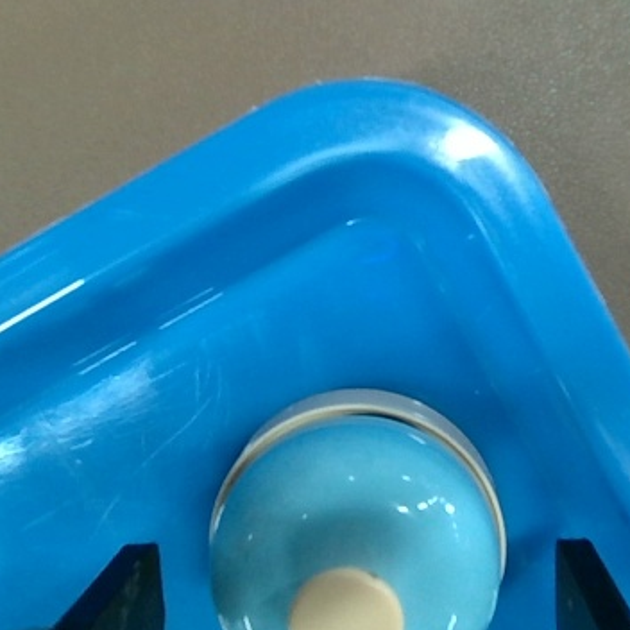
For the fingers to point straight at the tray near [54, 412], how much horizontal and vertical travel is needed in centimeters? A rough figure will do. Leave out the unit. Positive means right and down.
[-7, -4]

